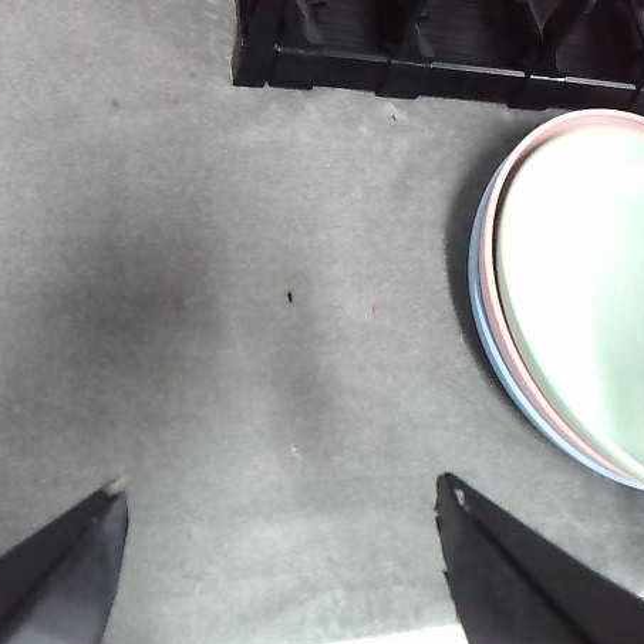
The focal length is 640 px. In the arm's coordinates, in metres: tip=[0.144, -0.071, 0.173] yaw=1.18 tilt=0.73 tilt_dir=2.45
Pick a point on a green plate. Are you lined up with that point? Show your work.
Green plate: at (612, 245)
Where the gripper would land, going straight down: (188, 534)
Gap right in the image ≈ 0.226 m
Gap up in the image ≈ 0.156 m
Image right, in the arm's axes = (cos(yaw), sin(yaw)) = (cos(1.18), sin(1.18)) = (0.381, 0.925)
Image up, in the arm's axes = (-sin(yaw), cos(yaw)) = (-0.925, 0.381)
Move = gap right × image right + gap up × image up = 0.226 × (0.381, 0.925) + 0.156 × (-0.925, 0.381) = (-0.058, 0.268) m
Target = tip + move = (0.144, -0.071) + (-0.058, 0.268) = (0.086, 0.197) m
Distance to move = √((-0.058)² + 0.268²) = 0.274 m
Lined up (within 0.02 m)? 0.274 ≥ 0.02, so no
